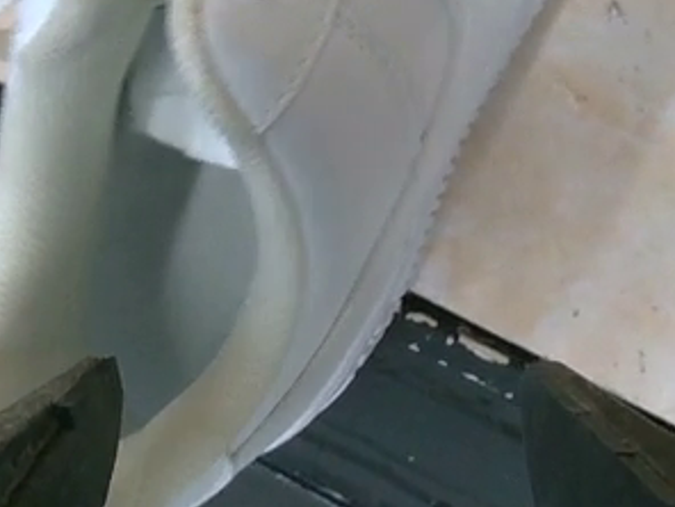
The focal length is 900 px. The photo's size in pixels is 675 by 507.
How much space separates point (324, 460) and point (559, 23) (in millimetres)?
133

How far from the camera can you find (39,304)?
16.5 centimetres

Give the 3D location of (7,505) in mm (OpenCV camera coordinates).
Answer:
(-37, 28, 99)

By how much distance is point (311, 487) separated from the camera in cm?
25.7

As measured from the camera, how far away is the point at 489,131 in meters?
0.224

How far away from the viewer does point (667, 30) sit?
20.8 cm

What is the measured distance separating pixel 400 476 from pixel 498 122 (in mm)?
101

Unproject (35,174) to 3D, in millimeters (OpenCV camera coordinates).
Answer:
(-53, -14, 157)

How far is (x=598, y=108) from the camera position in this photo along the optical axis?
0.216m

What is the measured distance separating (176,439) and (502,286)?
0.104 metres

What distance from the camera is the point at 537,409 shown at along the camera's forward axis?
14.7 centimetres

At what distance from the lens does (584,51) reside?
21.4cm

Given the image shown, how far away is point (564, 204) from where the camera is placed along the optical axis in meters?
0.223

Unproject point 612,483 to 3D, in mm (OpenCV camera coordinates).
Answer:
(34, 28, 109)

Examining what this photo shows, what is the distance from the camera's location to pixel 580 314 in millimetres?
229
